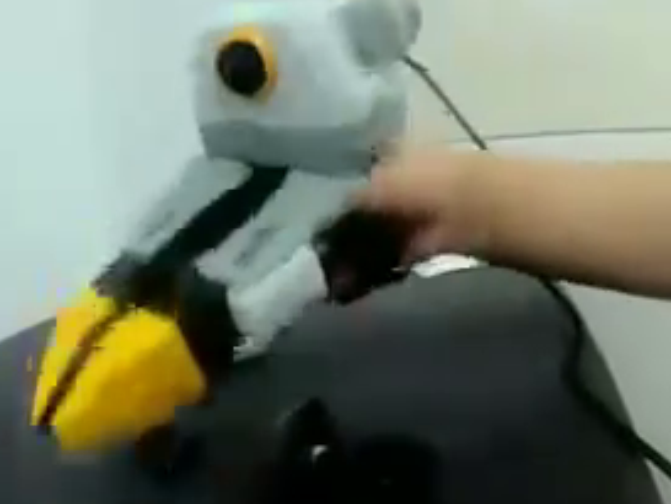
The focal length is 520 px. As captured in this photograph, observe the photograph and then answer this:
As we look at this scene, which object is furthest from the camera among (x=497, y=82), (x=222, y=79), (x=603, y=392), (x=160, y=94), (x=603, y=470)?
(x=160, y=94)

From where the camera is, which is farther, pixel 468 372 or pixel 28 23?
pixel 28 23

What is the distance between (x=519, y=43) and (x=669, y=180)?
467mm

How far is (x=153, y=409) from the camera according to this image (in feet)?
0.46

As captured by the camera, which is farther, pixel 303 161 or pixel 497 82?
pixel 497 82

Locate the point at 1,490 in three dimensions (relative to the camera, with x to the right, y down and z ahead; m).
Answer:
(-0.166, 0.107, 0.194)

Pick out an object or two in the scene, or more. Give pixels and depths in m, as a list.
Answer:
- dark tabletop (421,357): 0.292 m

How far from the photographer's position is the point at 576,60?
62.3 cm

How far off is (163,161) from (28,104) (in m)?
0.25

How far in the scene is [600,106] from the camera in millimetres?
626

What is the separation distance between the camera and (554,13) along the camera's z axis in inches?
24.34

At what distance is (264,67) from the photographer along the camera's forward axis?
16.8cm

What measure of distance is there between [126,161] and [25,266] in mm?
249

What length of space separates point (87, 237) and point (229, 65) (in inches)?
28.72

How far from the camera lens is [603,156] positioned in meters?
0.64

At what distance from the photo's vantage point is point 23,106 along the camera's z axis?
676 millimetres

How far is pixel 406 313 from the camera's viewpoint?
1.295 ft

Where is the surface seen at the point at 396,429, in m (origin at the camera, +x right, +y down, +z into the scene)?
(0.025, 0.074, 0.210)
